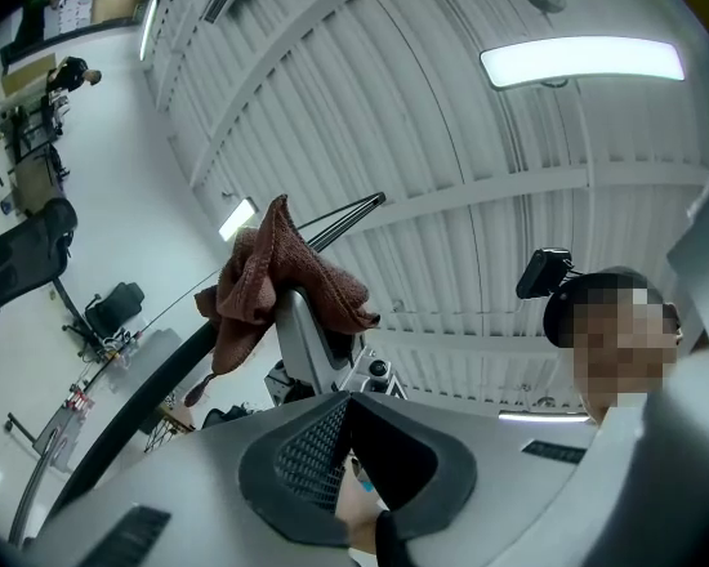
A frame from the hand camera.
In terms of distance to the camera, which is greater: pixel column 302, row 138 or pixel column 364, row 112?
pixel column 302, row 138
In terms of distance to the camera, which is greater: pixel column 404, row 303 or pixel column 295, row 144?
pixel column 404, row 303
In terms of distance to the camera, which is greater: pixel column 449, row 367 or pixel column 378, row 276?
pixel column 449, row 367
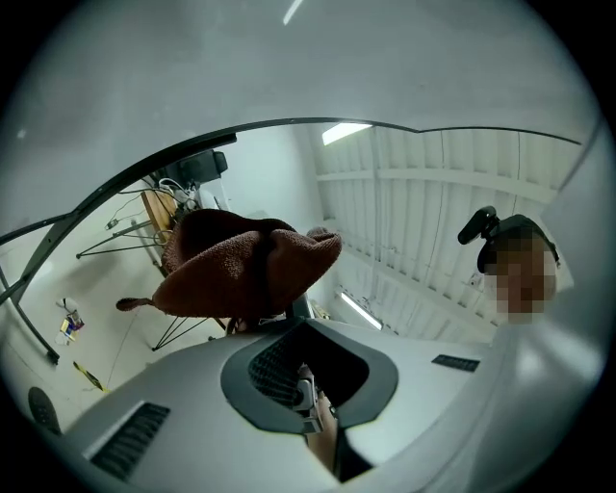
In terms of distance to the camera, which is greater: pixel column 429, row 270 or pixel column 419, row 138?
pixel column 429, row 270
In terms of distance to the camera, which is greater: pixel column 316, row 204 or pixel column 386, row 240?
pixel column 316, row 204
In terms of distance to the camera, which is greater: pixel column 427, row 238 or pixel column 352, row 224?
pixel column 352, row 224
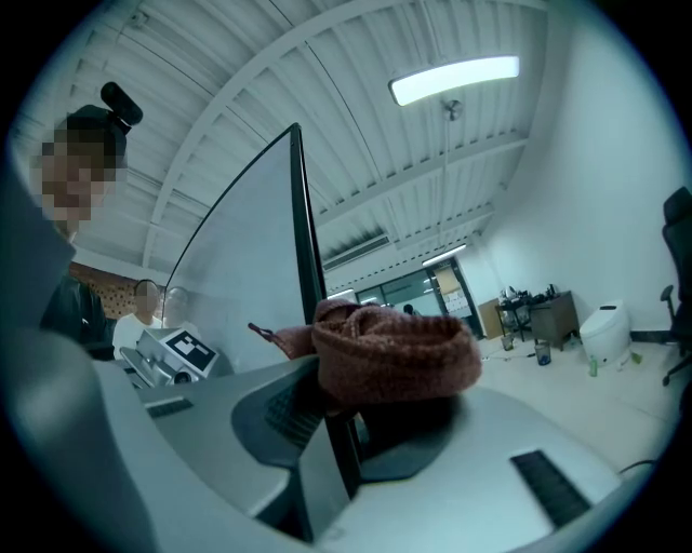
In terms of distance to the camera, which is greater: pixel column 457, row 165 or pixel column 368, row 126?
pixel column 457, row 165
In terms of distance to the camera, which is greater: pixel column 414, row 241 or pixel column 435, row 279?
pixel column 435, row 279
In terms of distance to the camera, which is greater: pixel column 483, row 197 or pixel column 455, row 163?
pixel column 483, row 197
